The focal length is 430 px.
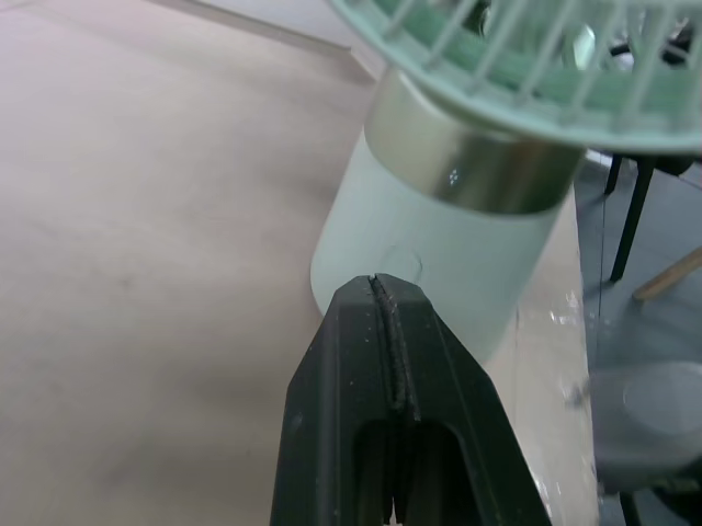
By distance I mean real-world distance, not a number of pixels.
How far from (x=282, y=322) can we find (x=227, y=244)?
0.04 metres

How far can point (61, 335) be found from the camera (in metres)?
0.13

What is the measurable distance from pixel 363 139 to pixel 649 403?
319 mm

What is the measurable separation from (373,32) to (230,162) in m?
0.15

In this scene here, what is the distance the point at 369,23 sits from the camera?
79 mm

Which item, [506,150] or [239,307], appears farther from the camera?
[239,307]

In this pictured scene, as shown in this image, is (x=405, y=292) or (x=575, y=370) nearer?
(x=405, y=292)

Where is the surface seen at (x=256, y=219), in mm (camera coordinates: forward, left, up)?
(187, 41, 17)

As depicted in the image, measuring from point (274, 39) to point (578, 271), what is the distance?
0.28 m

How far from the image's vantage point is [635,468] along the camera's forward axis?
12.13 inches

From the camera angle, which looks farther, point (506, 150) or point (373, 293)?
point (506, 150)

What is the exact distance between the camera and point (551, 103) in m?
0.08

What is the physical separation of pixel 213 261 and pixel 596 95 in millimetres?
135

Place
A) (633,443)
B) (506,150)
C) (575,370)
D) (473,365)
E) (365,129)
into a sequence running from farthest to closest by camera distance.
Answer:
(633,443) > (575,370) > (365,129) > (506,150) > (473,365)

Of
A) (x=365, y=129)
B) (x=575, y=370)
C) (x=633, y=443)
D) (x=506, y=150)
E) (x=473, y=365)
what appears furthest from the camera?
(x=633, y=443)

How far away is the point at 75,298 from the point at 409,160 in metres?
0.12

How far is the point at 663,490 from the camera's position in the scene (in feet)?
1.03

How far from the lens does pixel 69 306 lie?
14.1 cm

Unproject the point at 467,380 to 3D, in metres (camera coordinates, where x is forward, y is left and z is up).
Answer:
(0.064, -0.017, -0.018)

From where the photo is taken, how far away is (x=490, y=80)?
8.0 cm

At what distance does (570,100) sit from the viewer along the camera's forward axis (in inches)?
3.17

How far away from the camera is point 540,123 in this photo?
79 mm

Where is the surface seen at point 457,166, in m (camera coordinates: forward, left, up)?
(0.114, -0.028, 0.025)
